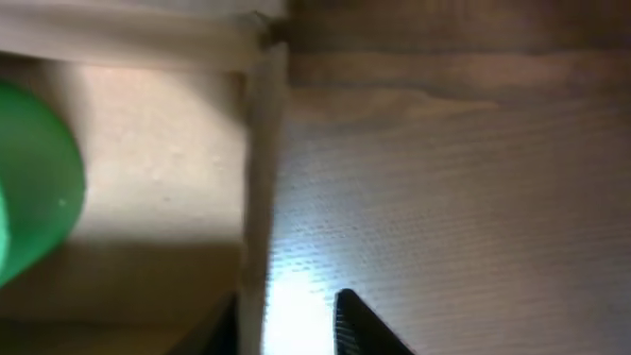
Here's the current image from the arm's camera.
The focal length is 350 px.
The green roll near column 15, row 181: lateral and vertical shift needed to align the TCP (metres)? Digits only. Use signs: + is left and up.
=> [+0.096, +0.024]
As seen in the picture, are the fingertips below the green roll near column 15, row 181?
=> yes
